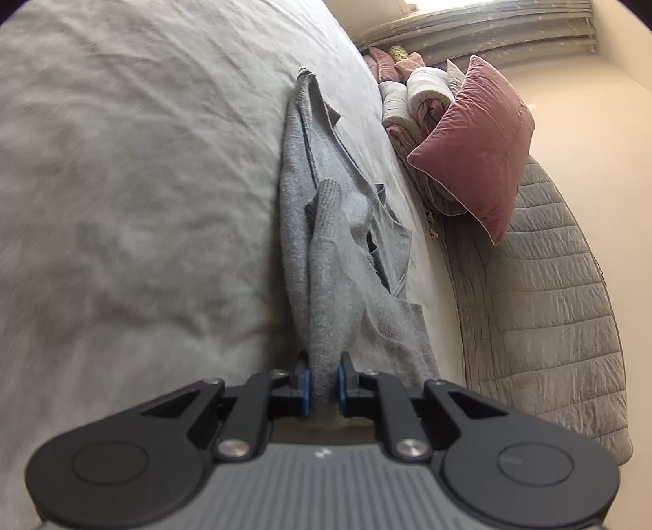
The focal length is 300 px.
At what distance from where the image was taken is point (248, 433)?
2.54 inches

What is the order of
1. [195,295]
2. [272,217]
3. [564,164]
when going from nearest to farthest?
[195,295], [272,217], [564,164]

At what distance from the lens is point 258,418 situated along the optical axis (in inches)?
2.79

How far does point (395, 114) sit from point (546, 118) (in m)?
1.33

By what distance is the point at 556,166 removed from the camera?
1.13m

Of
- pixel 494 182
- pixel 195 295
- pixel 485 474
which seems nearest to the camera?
pixel 485 474

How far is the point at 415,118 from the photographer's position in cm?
87.8

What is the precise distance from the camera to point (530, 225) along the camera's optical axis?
102.6 cm

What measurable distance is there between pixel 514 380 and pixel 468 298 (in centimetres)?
33.3

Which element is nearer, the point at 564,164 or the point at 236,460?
the point at 236,460

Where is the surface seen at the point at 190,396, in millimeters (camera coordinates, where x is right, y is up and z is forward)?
(-39, -33, 81)

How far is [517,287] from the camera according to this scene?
0.91 m

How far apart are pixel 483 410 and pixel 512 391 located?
91.5cm

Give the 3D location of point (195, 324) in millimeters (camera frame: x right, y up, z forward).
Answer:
(-56, -16, 125)

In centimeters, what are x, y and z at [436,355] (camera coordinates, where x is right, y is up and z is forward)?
(24.2, -14.5, 60.9)

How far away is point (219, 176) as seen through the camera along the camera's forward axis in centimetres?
16.2

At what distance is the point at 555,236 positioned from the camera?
0.96 metres

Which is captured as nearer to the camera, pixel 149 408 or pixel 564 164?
pixel 149 408

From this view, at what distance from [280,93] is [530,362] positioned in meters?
0.97

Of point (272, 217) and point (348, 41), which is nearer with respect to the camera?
point (272, 217)

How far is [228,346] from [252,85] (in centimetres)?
22.1

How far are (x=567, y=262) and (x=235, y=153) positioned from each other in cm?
123.1

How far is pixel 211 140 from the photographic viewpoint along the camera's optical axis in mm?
161
